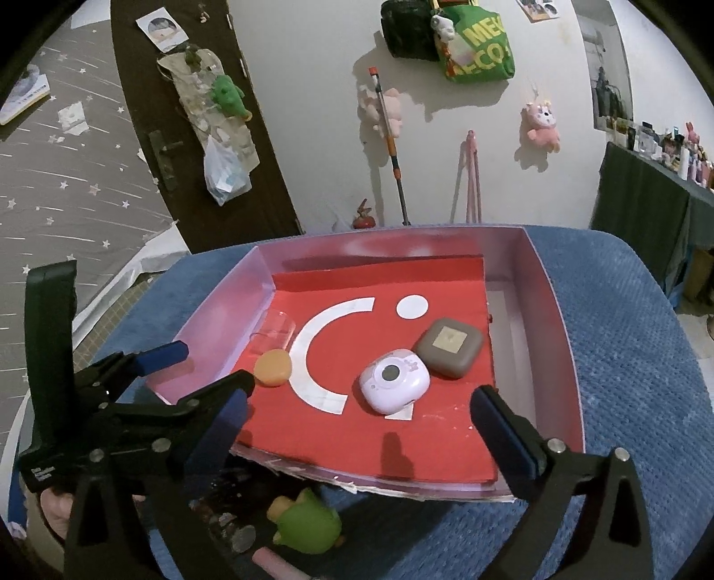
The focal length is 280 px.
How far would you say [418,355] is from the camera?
213 millimetres

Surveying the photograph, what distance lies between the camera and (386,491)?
124 mm

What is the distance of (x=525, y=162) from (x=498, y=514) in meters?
1.440

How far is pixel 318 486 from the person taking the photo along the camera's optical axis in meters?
0.166

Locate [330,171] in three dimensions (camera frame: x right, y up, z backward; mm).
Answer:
(-148, 760, -1367)

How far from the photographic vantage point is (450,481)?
0.145m

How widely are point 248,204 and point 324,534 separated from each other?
134.8cm

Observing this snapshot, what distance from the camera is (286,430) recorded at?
0.670 feet

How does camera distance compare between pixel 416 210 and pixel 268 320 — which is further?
pixel 416 210

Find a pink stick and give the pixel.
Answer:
(272,559)

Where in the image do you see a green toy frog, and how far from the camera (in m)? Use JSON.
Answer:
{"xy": [307, 522], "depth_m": 0.123}

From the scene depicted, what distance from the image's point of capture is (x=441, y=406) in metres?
0.190

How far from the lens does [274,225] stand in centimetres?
140.6

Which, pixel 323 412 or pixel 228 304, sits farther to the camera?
pixel 228 304

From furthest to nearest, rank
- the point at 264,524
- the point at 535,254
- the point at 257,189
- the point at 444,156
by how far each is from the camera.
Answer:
1. the point at 257,189
2. the point at 444,156
3. the point at 535,254
4. the point at 264,524

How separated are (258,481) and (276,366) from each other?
10.7 cm

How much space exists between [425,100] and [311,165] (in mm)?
719

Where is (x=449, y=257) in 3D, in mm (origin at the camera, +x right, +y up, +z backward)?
(95, 54, -269)

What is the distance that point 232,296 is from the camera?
0.296 m
